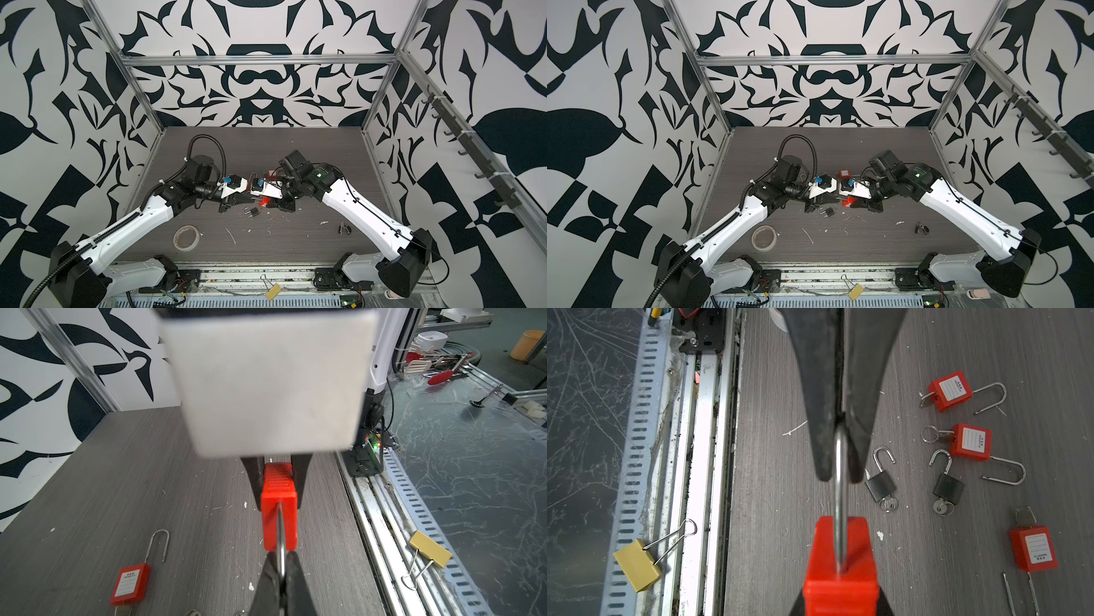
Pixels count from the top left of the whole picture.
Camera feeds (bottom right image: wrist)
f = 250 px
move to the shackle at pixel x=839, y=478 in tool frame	Right 0.1cm; up 5.1cm; back 0.3cm.
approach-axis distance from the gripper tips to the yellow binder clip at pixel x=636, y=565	13.8cm.
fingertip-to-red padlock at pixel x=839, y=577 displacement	Right 0.1cm; up 2.9cm; back 1.5cm.
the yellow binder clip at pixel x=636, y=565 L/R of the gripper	Left.
